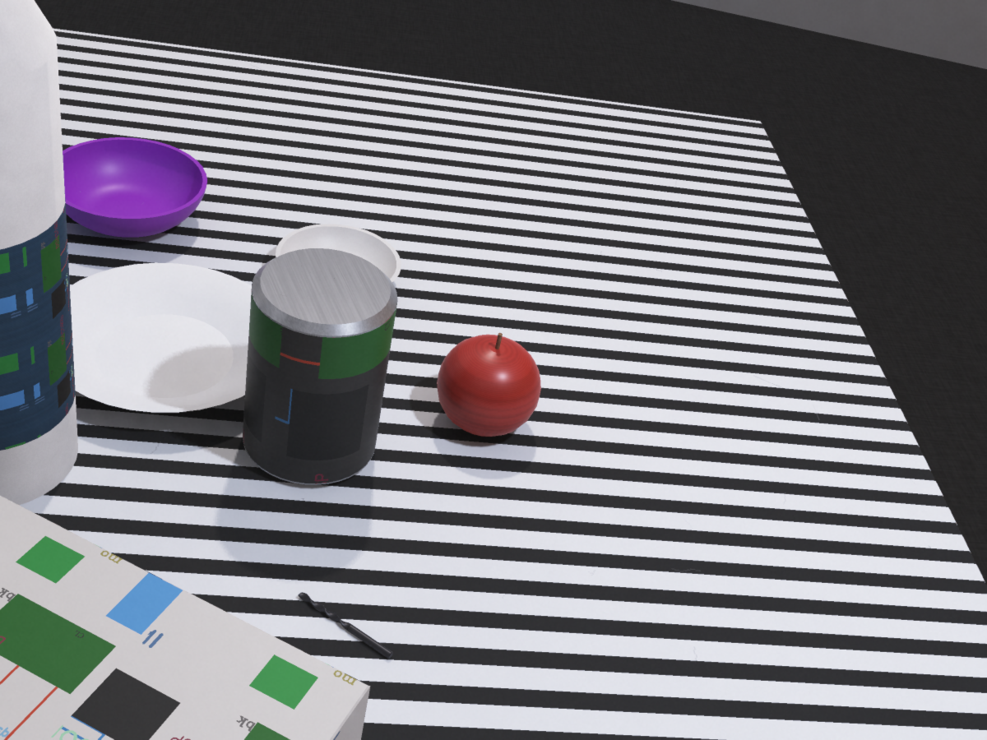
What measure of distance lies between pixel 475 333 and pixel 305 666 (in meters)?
0.332

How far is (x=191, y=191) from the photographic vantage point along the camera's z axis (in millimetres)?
839

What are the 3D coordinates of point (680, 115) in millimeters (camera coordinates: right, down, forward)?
(169, -229, 1103)

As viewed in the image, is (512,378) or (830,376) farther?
(830,376)

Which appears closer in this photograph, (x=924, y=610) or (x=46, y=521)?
(x=46, y=521)

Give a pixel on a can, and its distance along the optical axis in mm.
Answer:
[317, 364], 607 mm

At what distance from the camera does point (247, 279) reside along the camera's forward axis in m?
0.800

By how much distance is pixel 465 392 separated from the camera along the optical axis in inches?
27.00

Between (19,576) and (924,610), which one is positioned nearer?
(19,576)

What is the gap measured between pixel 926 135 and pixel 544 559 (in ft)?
9.253

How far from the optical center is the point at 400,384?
74.3 centimetres

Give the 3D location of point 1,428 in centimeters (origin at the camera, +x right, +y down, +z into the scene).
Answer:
(-23.4, 2.8, 58.3)

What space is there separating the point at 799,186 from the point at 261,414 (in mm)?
2365

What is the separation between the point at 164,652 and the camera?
499mm

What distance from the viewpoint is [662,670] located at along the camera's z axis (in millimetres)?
607

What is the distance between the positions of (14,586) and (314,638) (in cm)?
14.2

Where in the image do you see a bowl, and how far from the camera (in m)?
[131,186], 0.851 m

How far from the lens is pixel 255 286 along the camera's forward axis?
2.015ft

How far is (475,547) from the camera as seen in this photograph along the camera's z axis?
0.650m
